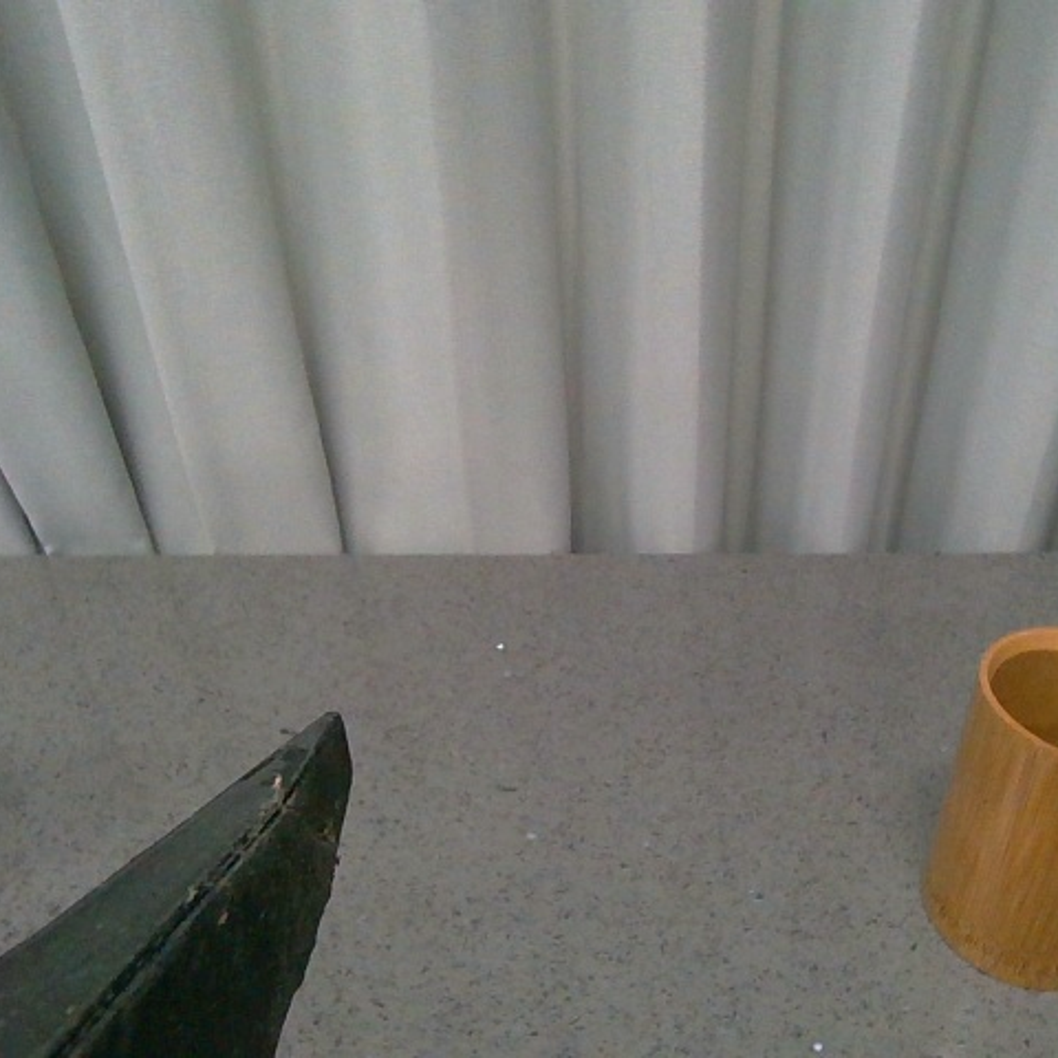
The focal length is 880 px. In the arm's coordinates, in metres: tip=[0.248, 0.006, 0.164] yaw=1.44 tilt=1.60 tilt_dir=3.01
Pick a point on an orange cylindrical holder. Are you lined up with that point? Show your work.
Orange cylindrical holder: at (1041, 847)
Where the gripper would land if lowered straight down: below the image
Gap right in the image ≈ 0.142 m
Gap up in the image ≈ 0.154 m
Image right, in the arm's axes = (cos(yaw), sin(yaw)) = (cos(1.44), sin(1.44)) = (0.130, 0.991)
Image up, in the arm's axes = (-sin(yaw), cos(yaw)) = (-0.991, 0.130)
Move = gap right × image right + gap up × image up = 0.142 × (0.130, 0.991) + 0.154 × (-0.991, 0.130) = (-0.134, 0.161) m
Target = tip + move = (0.248, 0.006) + (-0.134, 0.161) = (0.114, 0.167) m
Distance to move = √((-0.134)² + 0.161²) = 0.209 m
Lined up (within 0.02 m)? 0.209 ≥ 0.02, so no
